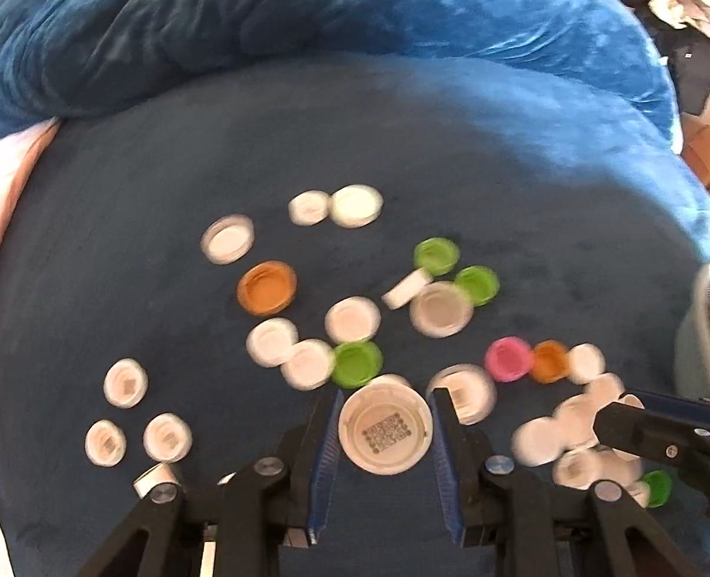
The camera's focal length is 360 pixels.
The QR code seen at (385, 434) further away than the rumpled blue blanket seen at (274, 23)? No
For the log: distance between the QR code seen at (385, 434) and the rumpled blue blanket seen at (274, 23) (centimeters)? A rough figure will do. 50 cm
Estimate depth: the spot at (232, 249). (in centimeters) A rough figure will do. 28 cm
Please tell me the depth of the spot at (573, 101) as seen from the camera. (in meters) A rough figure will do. 0.48 m
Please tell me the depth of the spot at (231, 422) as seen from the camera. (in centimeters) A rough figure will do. 22 cm
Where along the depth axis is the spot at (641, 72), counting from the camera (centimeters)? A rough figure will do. 44 cm
